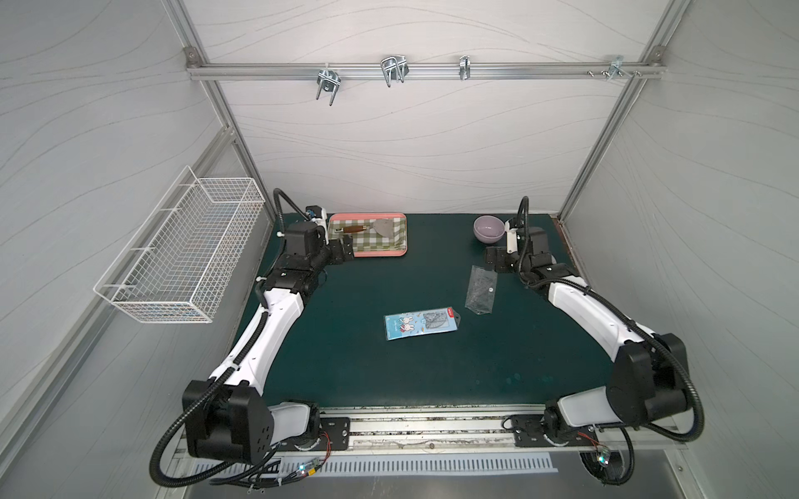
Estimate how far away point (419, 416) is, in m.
0.786
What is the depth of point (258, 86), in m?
0.876
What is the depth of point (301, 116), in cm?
93.1
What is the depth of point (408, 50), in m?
0.809
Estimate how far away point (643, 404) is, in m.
0.431
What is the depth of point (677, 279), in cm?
75.2
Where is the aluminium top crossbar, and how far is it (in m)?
(194, 70), 0.781 m
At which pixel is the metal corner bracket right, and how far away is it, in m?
(616, 63), 0.778 m
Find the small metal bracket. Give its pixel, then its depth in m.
(465, 71), 0.794 m
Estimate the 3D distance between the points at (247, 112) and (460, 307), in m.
0.899
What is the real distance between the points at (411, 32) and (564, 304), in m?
0.736
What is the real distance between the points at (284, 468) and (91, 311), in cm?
51.4
